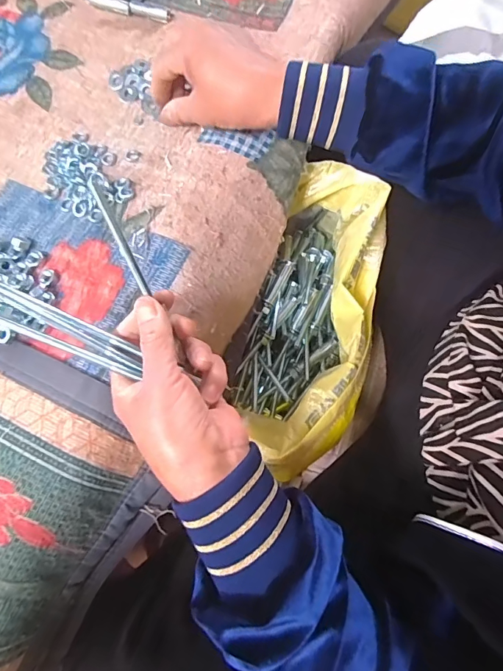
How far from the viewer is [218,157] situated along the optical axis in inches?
14.80

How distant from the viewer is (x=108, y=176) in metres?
0.383

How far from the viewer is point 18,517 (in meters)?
0.275

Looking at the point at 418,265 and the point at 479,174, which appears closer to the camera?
the point at 479,174

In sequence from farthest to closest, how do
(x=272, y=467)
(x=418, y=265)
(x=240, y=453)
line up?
(x=418, y=265), (x=272, y=467), (x=240, y=453)

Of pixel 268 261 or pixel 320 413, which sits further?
pixel 268 261

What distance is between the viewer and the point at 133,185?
1.241 feet

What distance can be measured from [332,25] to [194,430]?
0.427 m

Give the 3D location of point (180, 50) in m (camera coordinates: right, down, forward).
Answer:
(-0.057, -0.230, 0.341)

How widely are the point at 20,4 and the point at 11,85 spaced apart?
106 mm

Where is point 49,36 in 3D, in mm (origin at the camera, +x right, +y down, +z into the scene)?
(-209, -310, 437)

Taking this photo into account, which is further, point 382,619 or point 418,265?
point 418,265

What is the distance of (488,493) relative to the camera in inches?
9.83

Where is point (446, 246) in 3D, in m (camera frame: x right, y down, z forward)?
(0.197, -0.090, 0.426)

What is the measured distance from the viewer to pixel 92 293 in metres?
0.340

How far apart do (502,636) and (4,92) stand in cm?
56.8

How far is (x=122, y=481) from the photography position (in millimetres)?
317

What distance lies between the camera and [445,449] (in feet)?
1.004

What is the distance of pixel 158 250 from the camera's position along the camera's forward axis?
345 mm

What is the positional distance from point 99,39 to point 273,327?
1.142 feet

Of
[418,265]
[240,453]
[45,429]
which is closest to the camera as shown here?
[240,453]

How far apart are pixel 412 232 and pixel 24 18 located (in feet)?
1.525

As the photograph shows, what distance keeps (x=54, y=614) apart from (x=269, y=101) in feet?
1.398
